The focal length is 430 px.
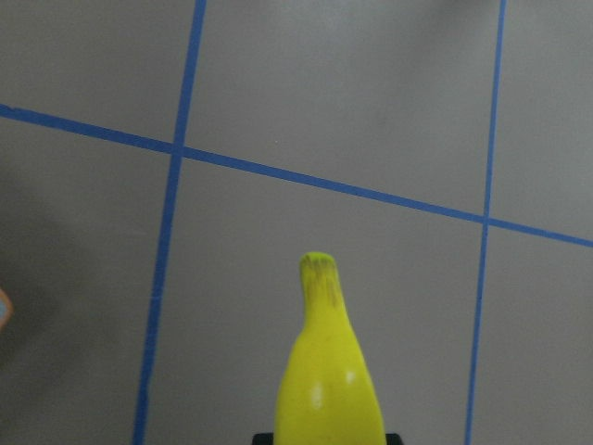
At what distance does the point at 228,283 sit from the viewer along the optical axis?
1.380 feet

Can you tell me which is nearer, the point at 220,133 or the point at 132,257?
the point at 132,257

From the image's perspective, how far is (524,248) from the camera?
59.7 centimetres

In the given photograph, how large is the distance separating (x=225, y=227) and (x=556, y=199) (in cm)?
49.7

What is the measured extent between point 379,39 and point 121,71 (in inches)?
11.44

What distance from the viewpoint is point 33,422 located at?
34.8 cm

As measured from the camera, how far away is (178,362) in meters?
0.399

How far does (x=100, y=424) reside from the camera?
1.211 ft

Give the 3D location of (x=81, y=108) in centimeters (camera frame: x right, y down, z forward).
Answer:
(-18.5, -9.9, 36.9)

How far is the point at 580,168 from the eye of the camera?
0.654 m

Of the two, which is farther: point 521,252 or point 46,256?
point 521,252

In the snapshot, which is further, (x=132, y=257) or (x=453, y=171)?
(x=453, y=171)

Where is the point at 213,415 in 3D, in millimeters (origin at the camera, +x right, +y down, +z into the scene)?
(-79, 183, 411)

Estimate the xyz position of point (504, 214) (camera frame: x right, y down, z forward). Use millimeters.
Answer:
(281, -13, 581)

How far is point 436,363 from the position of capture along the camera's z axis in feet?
1.726

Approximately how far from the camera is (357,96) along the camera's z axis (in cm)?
48.8

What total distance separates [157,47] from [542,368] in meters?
0.636

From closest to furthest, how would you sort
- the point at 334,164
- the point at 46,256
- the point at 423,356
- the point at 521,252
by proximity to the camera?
the point at 46,256 → the point at 334,164 → the point at 423,356 → the point at 521,252

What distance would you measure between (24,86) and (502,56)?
570mm

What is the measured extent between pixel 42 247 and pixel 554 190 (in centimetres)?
65.0

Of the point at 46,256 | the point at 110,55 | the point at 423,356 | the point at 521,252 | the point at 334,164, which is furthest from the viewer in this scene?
the point at 521,252

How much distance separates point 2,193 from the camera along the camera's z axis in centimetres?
34.4

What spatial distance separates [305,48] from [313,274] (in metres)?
0.343
